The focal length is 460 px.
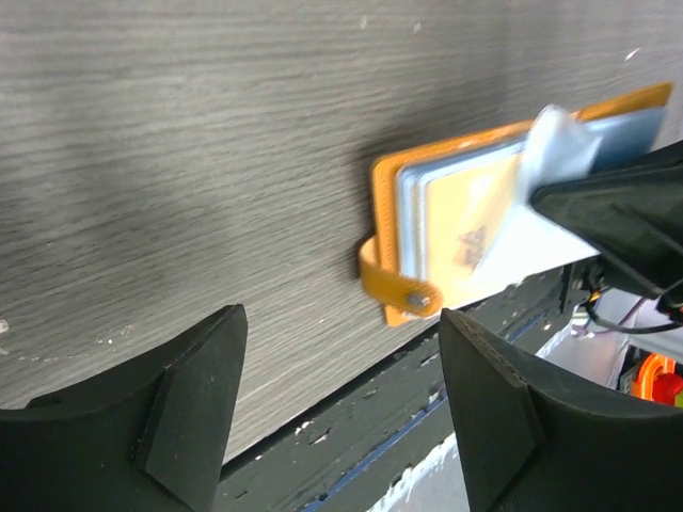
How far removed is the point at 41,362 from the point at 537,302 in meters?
0.389

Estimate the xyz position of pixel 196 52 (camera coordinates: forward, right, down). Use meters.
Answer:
(0.142, -0.045, -0.063)

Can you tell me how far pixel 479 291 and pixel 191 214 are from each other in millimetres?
163

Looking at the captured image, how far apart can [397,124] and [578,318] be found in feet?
1.329

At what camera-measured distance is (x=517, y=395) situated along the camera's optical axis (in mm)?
79

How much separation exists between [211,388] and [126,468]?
0.041 m

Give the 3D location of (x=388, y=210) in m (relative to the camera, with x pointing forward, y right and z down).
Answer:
(0.209, 0.022, -0.021)

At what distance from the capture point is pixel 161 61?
136 mm

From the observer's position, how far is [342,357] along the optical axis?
24.0 cm

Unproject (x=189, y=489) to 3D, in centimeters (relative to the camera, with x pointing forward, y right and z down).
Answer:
(9.6, -3.2, 4.9)

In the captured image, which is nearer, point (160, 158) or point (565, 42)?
point (160, 158)

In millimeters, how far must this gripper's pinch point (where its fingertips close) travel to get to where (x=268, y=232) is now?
51

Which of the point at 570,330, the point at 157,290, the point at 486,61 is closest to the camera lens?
the point at 157,290

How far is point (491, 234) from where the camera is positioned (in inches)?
9.07

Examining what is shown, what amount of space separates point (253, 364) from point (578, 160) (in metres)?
0.175

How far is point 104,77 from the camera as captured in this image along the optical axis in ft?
0.417

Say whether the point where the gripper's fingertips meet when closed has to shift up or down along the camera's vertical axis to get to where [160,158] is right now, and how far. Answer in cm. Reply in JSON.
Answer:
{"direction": "up", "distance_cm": 4.9}

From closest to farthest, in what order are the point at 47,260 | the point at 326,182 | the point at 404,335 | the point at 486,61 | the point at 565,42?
the point at 47,260
the point at 326,182
the point at 486,61
the point at 404,335
the point at 565,42

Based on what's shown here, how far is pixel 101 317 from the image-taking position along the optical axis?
146 mm

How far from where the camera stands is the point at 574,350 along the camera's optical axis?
1.837 feet

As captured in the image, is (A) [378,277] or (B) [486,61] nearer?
(A) [378,277]

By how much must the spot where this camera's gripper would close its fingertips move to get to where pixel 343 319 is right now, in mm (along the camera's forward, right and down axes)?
(82, 2, 13)

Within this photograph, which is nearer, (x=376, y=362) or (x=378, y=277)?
(x=378, y=277)

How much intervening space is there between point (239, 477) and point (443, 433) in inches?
7.52

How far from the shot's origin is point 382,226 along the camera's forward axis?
213mm

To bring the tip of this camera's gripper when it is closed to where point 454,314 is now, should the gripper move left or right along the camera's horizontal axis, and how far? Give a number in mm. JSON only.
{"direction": "right", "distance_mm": 33}

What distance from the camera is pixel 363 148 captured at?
0.671 feet
